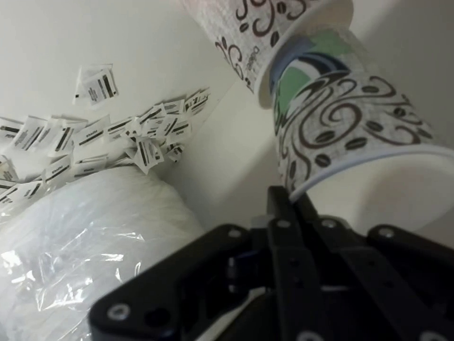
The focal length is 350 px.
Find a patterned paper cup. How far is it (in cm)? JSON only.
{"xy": [365, 157], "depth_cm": 12.9}
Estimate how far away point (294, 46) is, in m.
0.192
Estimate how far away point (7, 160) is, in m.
0.282
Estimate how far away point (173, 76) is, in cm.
34.6
